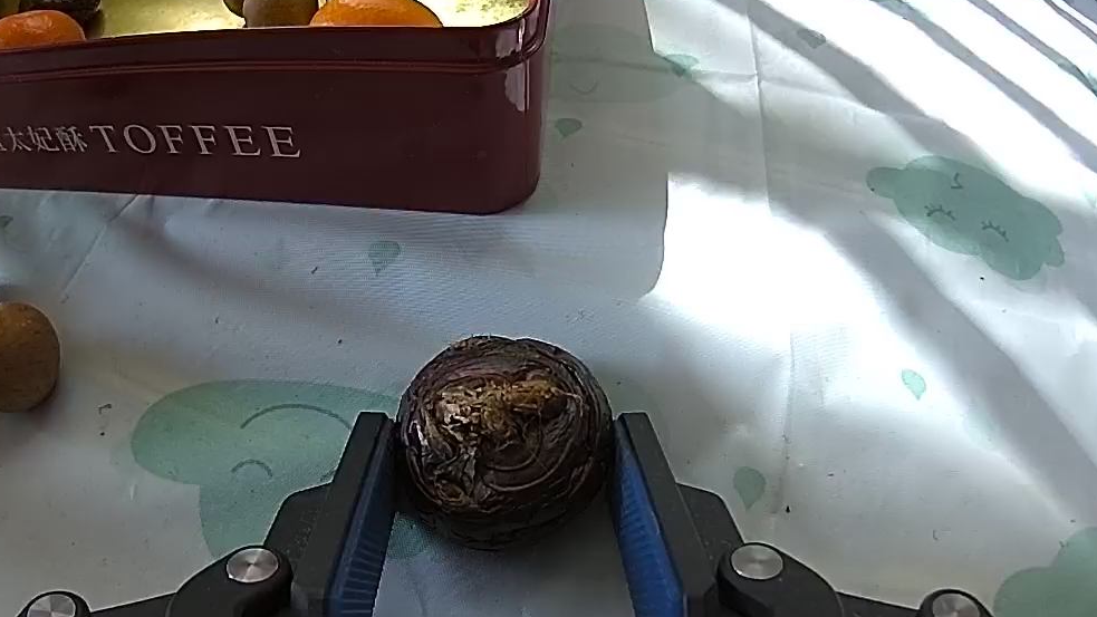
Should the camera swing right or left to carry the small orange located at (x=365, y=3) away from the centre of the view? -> Right
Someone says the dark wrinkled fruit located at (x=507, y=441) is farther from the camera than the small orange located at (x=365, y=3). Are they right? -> No
